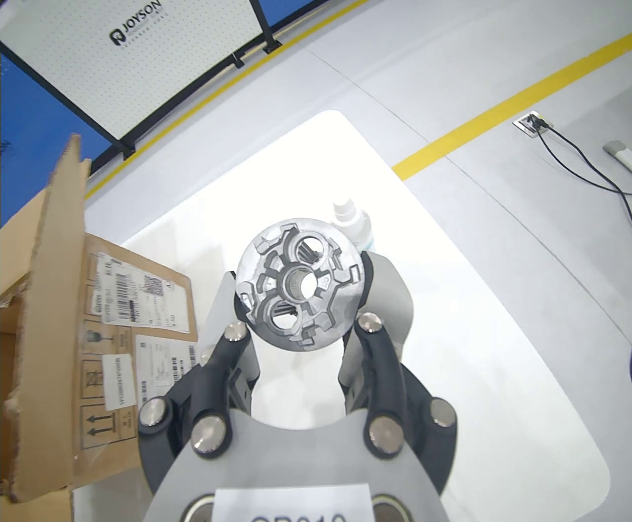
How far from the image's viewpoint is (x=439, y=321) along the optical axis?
0.807 feet

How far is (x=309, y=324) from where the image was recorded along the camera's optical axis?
0.10 metres

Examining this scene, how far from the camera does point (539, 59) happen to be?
3.253 feet

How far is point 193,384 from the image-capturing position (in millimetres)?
73

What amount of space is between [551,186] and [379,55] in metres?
1.28

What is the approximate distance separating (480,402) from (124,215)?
85.27 inches

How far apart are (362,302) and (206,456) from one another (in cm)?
6.6

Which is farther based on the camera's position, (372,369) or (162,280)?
(162,280)

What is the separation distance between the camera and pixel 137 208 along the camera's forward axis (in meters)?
1.67

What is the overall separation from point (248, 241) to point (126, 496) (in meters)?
0.38

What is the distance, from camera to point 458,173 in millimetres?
922

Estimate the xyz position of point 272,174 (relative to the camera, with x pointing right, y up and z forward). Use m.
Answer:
(-0.060, 0.146, 0.394)

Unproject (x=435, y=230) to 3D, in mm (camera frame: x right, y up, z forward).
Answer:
(153, 38, 277)

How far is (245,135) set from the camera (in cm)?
155.7

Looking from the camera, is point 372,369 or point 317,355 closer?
point 372,369

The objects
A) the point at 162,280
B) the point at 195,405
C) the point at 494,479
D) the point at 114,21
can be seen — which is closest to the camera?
the point at 195,405

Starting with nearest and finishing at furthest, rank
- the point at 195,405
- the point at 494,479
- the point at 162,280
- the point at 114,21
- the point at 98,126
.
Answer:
the point at 195,405
the point at 494,479
the point at 162,280
the point at 114,21
the point at 98,126

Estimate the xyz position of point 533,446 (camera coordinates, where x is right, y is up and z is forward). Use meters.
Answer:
(0.200, -0.160, 0.188)

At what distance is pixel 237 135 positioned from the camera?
1.59m

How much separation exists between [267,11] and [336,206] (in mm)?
2376

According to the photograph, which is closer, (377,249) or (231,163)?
(377,249)

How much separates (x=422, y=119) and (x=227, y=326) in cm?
137.5

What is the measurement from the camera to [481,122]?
0.97 m
